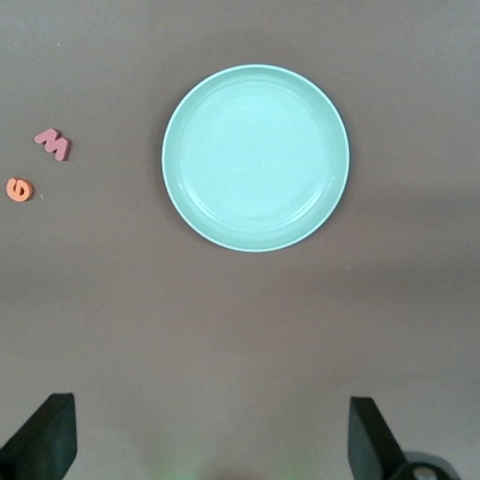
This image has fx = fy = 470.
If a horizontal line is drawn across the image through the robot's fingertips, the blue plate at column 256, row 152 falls above it.
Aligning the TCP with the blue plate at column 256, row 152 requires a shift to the right.
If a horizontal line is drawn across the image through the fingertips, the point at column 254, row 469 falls below it.
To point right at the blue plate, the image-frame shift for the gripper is up.
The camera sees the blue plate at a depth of 51 cm.
